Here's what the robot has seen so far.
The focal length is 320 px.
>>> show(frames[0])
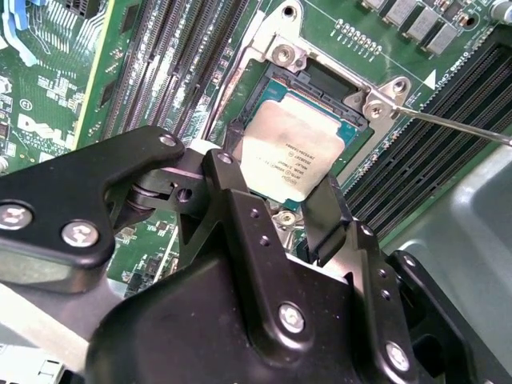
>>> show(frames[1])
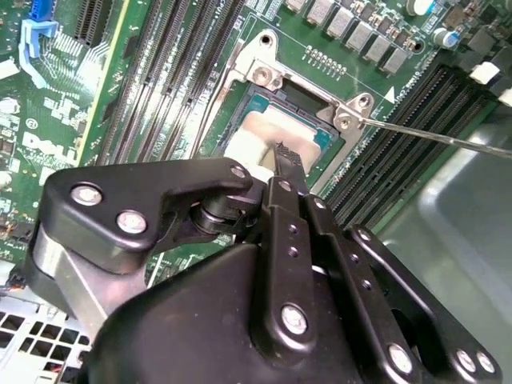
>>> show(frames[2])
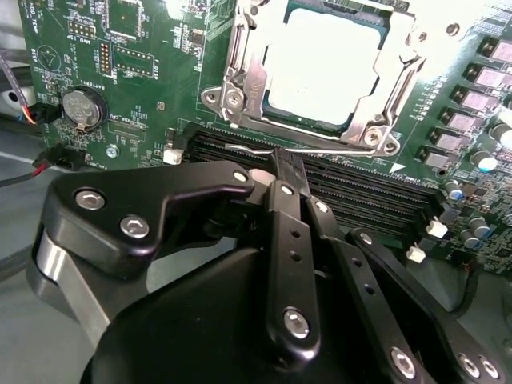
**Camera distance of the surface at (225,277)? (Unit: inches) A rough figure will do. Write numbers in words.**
Three inches

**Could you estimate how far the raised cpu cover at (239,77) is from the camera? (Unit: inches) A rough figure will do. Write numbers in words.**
Six inches

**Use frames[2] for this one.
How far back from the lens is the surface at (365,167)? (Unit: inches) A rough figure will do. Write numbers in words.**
Seven inches

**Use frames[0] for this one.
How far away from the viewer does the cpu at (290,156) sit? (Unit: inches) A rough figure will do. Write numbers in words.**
Six inches

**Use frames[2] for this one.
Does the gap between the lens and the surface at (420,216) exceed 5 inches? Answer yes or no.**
Yes

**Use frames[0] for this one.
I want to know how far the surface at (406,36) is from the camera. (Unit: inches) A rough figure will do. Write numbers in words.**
Five inches

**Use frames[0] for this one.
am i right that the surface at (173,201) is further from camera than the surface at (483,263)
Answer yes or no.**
No

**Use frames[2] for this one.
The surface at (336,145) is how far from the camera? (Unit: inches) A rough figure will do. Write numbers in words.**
Six inches

